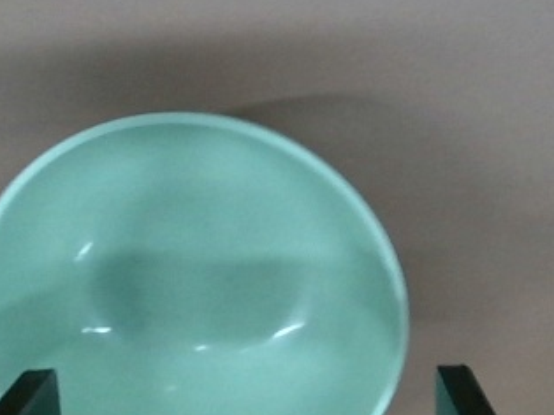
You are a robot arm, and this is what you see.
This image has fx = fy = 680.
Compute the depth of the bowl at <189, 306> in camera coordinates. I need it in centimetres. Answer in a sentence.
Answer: In camera coordinates, the bowl at <189, 306> has a depth of 26.1 centimetres.
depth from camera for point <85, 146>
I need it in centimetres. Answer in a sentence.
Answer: Seen from the camera, point <85, 146> lies at a depth of 21.5 centimetres.
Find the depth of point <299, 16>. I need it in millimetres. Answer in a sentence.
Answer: Point <299, 16> has a depth from the camera of 229 millimetres.
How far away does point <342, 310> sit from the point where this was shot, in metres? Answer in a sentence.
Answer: Point <342, 310> lies at roughly 0.244 metres from the camera.
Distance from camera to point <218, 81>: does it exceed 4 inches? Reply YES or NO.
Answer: YES
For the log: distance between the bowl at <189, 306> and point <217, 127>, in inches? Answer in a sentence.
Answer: A straight line from the bowl at <189, 306> to point <217, 127> would be 3.1 inches long.
